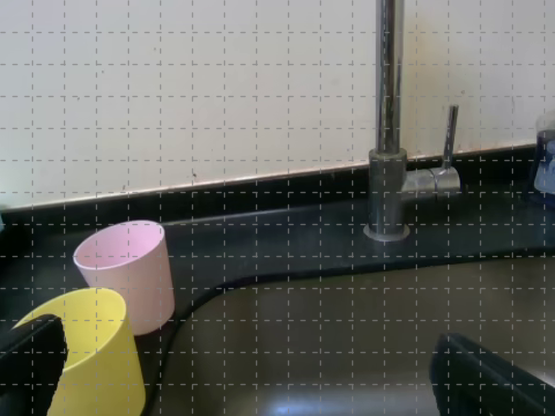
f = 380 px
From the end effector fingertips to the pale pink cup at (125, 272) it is 231 mm.
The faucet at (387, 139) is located 322 mm from the end effector's fingertips.
